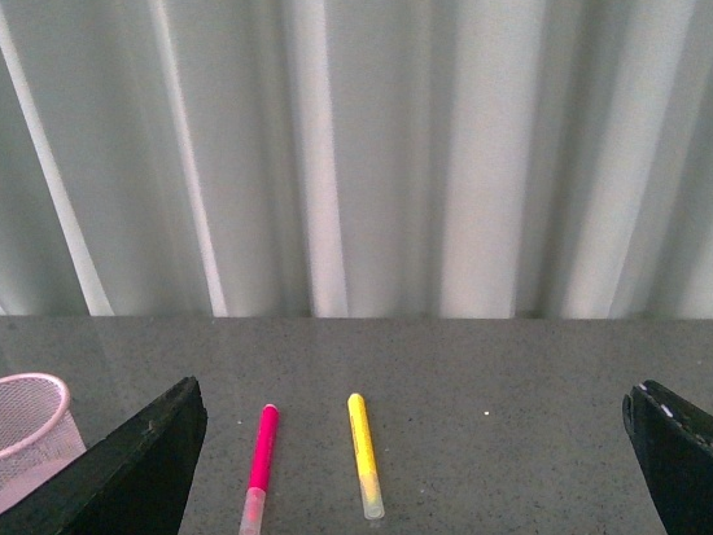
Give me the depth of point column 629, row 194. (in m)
About 0.539 metres.
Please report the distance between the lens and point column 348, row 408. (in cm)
Approximately 50.1 centimetres.
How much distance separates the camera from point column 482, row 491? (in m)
The depth is 0.411 metres.
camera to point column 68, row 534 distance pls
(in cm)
Around 6.2 centimetres.
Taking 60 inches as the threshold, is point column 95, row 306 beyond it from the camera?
no
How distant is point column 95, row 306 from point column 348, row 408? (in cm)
Looks like 37.3 centimetres.
